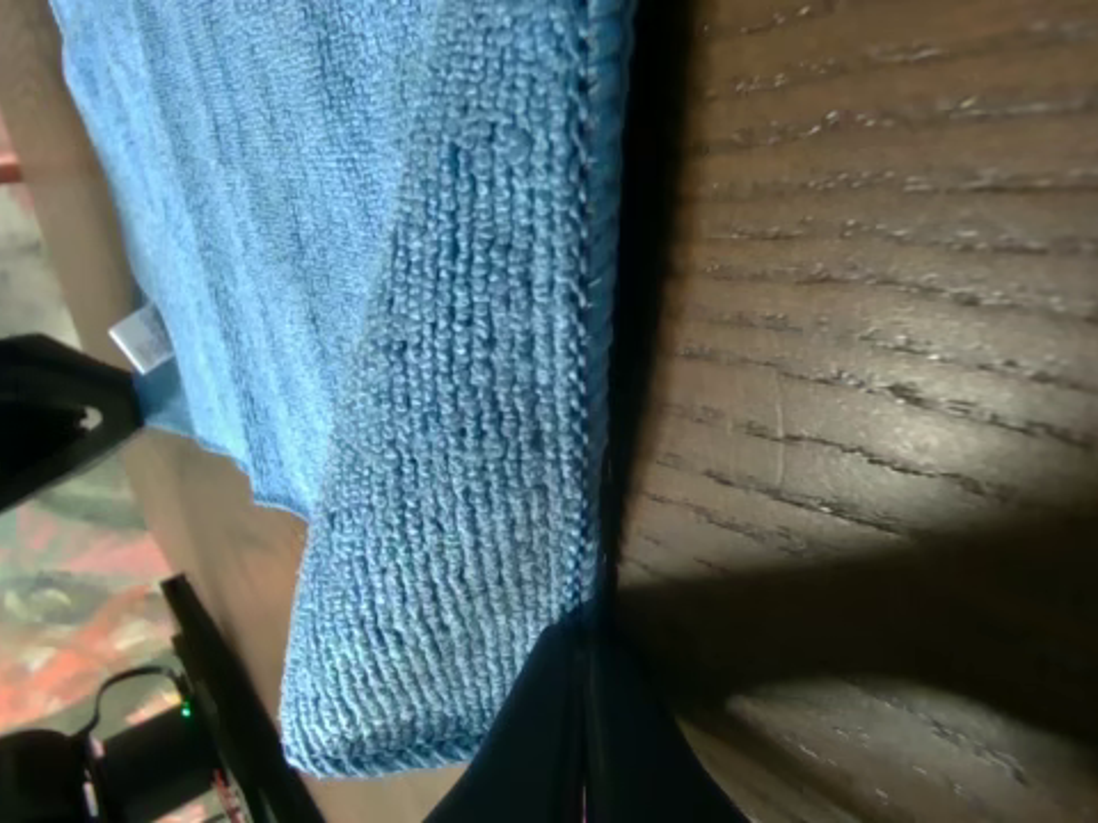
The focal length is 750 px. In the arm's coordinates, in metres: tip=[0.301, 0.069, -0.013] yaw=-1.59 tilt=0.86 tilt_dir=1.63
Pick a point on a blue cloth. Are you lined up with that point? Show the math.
Blue cloth: at (357, 147)
Spot straight below the gripper: (599, 664)
Offset right in the image: about -0.051 m
Offset up in the image: about 0.058 m
Image right, in the arm's axes = (cos(yaw), sin(yaw)) = (cos(-1.59), sin(-1.59)) = (-0.019, -1.000)
Image up, in the arm's axes = (-sin(yaw), cos(yaw)) = (1.000, -0.019)
Move = offset right * image right + offset up * image up = -0.051 * (-0.019, -1.000) + 0.058 * (1.000, -0.019) = (0.059, 0.050) m
Goal = tip + move = (0.301, 0.069) + (0.059, 0.050) = (0.360, 0.119) m
Length of the move = sqrt(0.059^2 + 0.050^2) = 0.077 m
Lined up (within 0.02 m)? 0.077 >= 0.02, so no
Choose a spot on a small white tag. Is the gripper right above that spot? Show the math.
Small white tag: at (142, 341)
Spot straight below the gripper: (599, 664)
Offset right in the image: about -0.255 m
Offset up in the image: about -0.036 m (measured parallel to the ground, though from here the point appears above the landing spot)
Image right, in the arm's axes = (cos(yaw), sin(yaw)) = (cos(-1.59), sin(-1.59)) = (-0.019, -1.000)
Image up, in the arm's axes = (-sin(yaw), cos(yaw)) = (1.000, -0.019)
Move = offset right * image right + offset up * image up = -0.255 * (-0.019, -1.000) + (-0.036) * (1.000, -0.019) = (-0.031, 0.256) m
Goal = tip + move = (0.301, 0.069) + (-0.031, 0.256) = (0.270, 0.325) m
Length of the move = sqrt((-0.031)^2 + 0.256^2) = 0.258 m
Lined up (within 0.02 m)? 0.258 >= 0.02, so no
